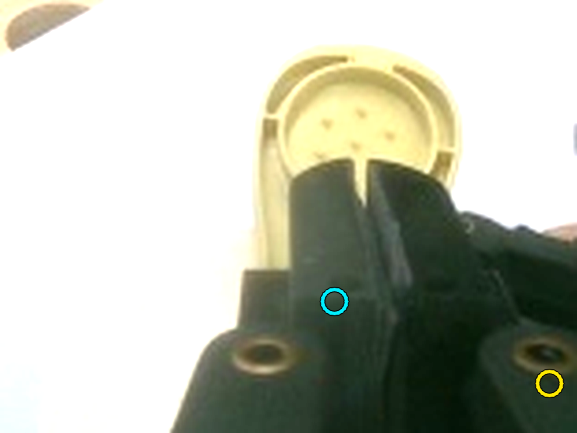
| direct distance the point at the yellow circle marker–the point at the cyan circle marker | 2.1 centimetres |
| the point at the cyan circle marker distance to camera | 7.9 centimetres |
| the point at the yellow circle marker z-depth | 6.8 centimetres |
